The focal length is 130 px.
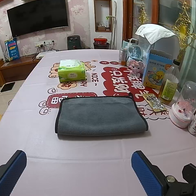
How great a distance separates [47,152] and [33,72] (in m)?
0.587

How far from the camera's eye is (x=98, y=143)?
35.8cm

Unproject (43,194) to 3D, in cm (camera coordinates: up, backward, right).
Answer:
(-23.8, -22.1, -12.9)

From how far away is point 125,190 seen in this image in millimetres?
248

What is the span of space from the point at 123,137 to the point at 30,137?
0.305 meters

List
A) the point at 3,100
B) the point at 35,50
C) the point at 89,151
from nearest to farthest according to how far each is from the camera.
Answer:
the point at 89,151
the point at 3,100
the point at 35,50

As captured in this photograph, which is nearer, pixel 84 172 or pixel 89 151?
pixel 84 172

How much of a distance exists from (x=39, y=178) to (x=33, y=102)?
332mm

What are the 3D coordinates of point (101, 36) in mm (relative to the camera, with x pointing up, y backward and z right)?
(1084, -2034, 106)

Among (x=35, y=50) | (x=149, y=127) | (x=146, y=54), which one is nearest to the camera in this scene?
(x=149, y=127)

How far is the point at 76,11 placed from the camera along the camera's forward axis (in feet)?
5.837

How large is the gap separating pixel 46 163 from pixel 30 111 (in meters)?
0.241

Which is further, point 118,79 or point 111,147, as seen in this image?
point 118,79

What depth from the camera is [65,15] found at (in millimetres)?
1760

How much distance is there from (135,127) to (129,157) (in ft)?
0.311

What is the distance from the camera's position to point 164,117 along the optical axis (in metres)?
0.456

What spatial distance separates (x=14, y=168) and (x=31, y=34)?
253.3 centimetres

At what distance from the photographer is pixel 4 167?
0.198ft

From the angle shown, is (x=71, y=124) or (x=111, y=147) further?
(x=71, y=124)

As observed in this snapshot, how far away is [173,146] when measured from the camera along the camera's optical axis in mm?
356

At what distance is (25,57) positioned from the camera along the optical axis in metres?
2.089

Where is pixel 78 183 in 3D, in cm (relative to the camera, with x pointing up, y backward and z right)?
(-21.2, -25.7, -4.2)

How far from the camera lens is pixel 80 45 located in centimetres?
201.8
